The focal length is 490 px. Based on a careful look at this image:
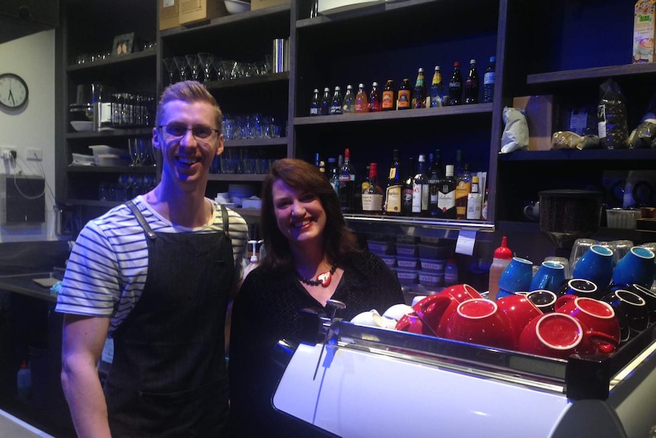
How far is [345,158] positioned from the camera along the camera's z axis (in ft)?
7.88

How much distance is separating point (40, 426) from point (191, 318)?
228 centimetres

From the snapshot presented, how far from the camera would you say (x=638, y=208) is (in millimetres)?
1708

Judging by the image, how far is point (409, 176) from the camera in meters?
2.37

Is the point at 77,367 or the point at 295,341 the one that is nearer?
the point at 295,341

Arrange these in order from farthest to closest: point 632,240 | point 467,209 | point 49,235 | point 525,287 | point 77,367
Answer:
point 49,235
point 467,209
point 632,240
point 77,367
point 525,287

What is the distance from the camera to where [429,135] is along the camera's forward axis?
94.6 inches

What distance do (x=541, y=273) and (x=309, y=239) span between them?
0.63 metres

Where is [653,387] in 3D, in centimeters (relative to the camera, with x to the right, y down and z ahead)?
(42, 22, 64)

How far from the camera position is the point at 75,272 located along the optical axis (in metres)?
1.11

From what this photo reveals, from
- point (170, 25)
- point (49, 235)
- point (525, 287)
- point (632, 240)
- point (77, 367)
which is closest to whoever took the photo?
point (525, 287)

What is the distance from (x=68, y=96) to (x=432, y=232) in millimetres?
2991

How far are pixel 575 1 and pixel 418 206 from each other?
41.5 inches

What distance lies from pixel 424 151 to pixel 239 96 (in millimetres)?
1223

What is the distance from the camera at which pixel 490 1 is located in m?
1.99

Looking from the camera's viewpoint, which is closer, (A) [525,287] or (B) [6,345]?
(A) [525,287]

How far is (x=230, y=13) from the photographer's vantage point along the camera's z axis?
2.65m

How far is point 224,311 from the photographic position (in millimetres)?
1378

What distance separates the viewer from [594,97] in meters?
1.96

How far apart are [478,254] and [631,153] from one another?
0.84 meters

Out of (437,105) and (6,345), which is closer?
(437,105)

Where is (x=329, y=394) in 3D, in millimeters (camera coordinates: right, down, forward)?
(2, 243, 683)

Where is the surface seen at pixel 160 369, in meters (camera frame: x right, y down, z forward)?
(-0.42, 0.38, 1.25)
